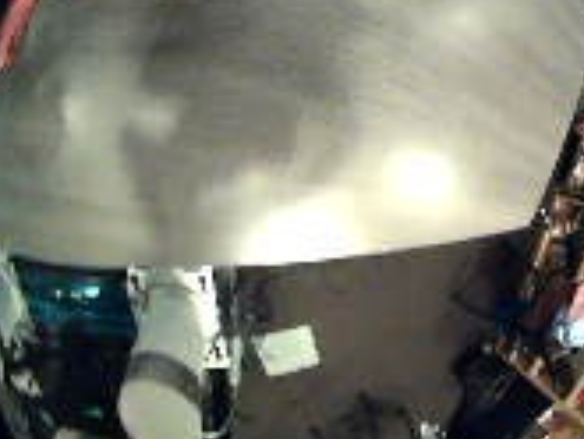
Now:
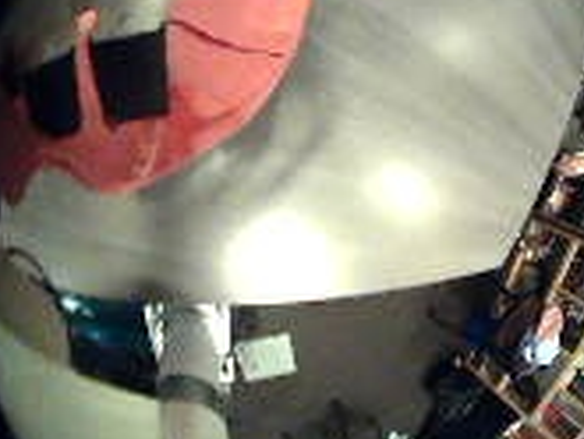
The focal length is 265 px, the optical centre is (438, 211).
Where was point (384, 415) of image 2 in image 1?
[413, 406]
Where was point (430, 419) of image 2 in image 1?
[460, 408]
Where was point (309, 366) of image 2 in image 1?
[334, 358]
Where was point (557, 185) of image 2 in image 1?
[581, 155]
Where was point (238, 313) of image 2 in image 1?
[256, 305]
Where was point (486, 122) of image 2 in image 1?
[498, 47]
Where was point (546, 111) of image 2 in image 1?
[565, 44]
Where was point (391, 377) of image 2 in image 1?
[419, 365]
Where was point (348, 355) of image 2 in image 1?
[373, 345]
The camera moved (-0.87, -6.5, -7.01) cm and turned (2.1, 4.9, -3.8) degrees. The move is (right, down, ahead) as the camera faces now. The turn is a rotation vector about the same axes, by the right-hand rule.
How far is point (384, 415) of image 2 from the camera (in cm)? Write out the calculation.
Match in image 1: (413, 406)
Lens distortion: too large to triangulate
Depth ≈ 183.0 cm
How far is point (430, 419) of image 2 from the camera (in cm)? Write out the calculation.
Match in image 1: (460, 408)
Lens distortion: too large to triangulate
Depth ≈ 230.8 cm
